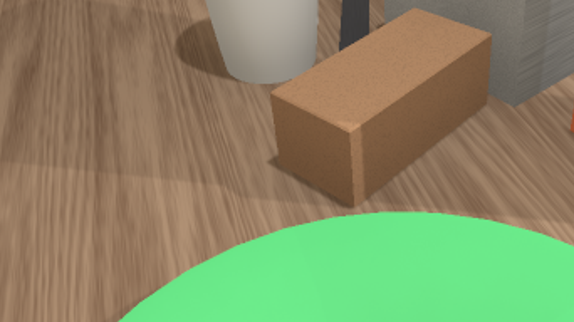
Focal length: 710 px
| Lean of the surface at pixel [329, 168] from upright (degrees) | 0 |
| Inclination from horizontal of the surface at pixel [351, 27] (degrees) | 0 |
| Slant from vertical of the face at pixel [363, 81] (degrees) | 90 |
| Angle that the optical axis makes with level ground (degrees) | 38 |
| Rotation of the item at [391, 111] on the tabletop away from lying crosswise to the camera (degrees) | 44 |
